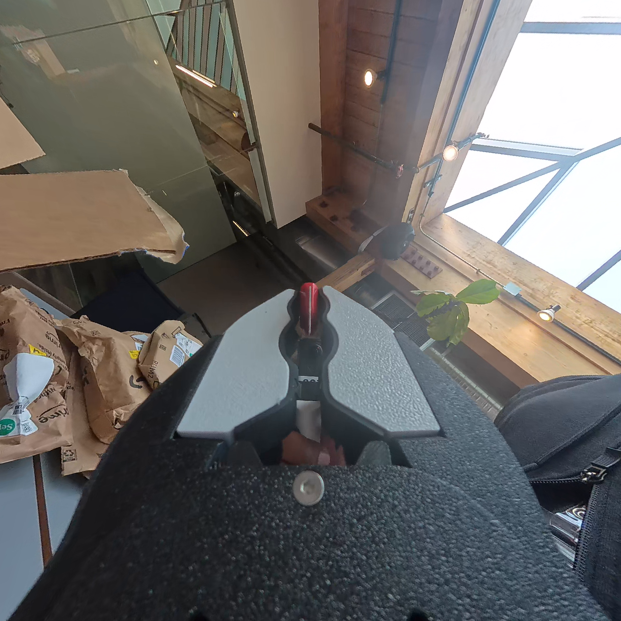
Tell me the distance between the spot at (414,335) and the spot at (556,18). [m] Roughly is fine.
2.58 m.

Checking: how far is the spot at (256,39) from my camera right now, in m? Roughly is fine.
2.05 m.

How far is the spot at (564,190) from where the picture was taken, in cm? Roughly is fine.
255 cm.

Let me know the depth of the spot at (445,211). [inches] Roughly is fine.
128 in.

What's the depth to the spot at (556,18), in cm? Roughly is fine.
190 cm.

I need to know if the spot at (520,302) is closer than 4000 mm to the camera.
Yes.

